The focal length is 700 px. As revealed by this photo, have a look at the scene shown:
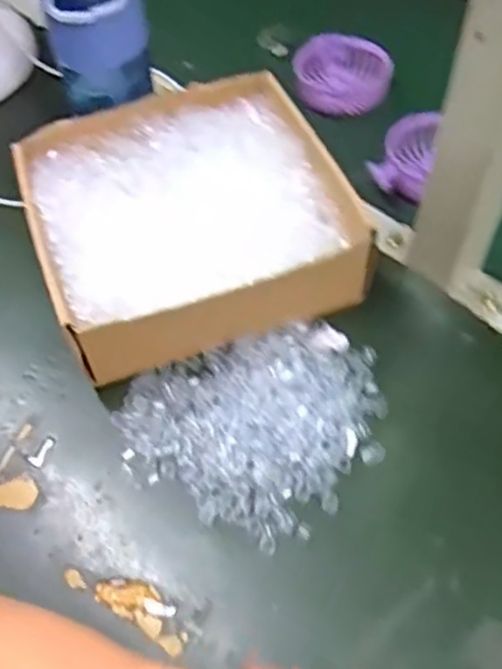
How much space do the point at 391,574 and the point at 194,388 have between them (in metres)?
0.166

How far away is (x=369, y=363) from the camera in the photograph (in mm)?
473

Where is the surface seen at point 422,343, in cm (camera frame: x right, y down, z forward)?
(11.7, 0.6, 48.3)

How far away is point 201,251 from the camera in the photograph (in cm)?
47.6

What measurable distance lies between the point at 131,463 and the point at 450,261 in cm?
25.5

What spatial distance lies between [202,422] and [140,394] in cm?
4.9

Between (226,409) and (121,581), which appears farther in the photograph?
(226,409)

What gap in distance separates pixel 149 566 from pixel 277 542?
7.5 centimetres

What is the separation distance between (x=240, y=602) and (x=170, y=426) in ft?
0.381

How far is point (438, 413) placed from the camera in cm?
45.3

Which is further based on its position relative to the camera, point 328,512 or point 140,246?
point 140,246

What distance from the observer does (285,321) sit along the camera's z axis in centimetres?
48.3

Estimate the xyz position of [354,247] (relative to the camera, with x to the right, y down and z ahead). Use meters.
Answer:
(0.067, -0.056, 0.458)

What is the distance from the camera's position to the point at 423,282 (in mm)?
512

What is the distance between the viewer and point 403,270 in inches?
20.57

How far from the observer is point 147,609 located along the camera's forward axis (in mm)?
386

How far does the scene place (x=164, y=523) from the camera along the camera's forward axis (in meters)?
0.412

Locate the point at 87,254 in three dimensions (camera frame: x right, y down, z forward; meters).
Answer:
(-0.112, -0.055, 0.475)

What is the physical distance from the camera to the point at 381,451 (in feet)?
1.425

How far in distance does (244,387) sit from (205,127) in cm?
21.3

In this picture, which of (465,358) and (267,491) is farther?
(465,358)
